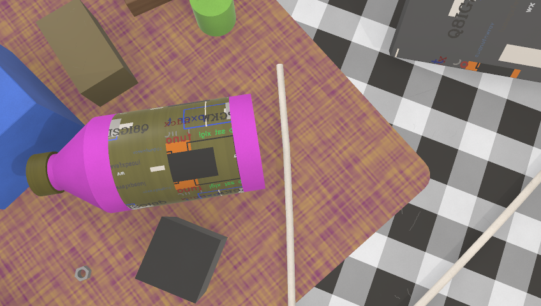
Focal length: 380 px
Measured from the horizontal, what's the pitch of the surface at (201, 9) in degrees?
1
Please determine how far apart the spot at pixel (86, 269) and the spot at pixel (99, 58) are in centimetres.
15.7
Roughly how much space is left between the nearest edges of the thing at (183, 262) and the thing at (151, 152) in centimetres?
0.8
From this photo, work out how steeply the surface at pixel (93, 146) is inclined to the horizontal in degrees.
11
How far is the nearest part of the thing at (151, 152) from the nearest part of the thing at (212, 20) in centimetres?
6.8
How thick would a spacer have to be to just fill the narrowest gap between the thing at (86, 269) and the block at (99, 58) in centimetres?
12.5
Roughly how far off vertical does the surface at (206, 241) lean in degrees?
90
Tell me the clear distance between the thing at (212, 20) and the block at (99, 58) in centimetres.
6.8
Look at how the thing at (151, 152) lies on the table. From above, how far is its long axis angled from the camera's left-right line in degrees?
9
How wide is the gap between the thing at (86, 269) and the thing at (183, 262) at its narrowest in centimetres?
4.7
